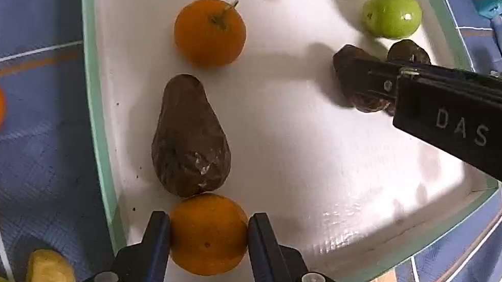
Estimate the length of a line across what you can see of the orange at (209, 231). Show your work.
Real size ~ 3.3 cm
Edges: (209, 193), (209, 276)
Size in pixels = 276 - 193 = 83 px
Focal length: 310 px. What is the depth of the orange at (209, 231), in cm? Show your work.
Distance from the camera = focal length * real size / size in pixels = 310 * 3.3 / 83 = 12.3 cm
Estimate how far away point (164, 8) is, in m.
0.162
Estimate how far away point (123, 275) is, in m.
0.080
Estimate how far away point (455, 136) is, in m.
0.065
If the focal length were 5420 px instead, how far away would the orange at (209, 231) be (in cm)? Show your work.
Distance from the camera = focal length * real size / size in pixels = 5420 * 3.3 / 83 = 215.5 cm
